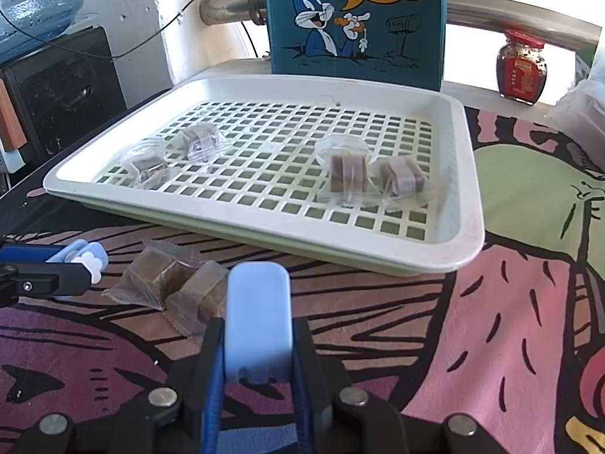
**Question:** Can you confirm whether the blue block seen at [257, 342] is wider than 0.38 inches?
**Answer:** Yep.

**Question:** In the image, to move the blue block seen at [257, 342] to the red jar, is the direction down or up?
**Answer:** Up.

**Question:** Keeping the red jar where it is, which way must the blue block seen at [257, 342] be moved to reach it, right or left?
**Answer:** Right.

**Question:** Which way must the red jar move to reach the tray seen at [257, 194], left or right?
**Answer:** Left.

